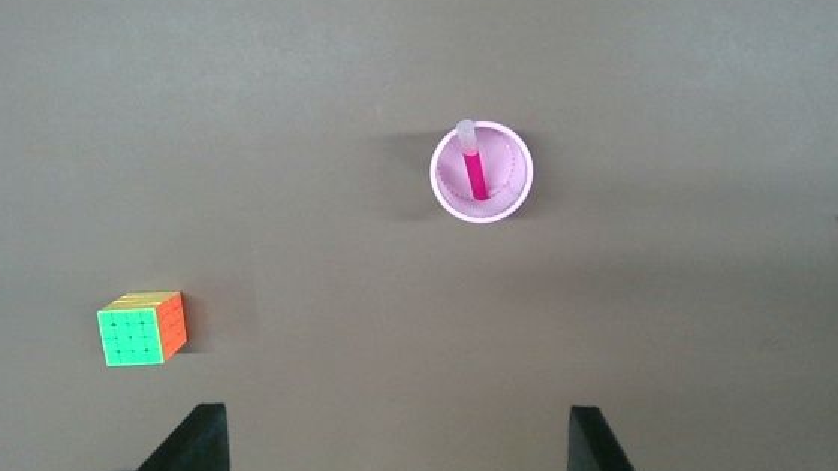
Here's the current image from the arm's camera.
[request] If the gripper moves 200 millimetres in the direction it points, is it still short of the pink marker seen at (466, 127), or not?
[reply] Yes.
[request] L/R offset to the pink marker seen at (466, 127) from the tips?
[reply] Looks like 36 millimetres to the right.
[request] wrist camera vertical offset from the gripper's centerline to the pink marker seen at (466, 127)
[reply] Target offset 114 millimetres up.
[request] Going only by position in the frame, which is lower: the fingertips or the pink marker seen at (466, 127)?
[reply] The fingertips are lower in the frame.
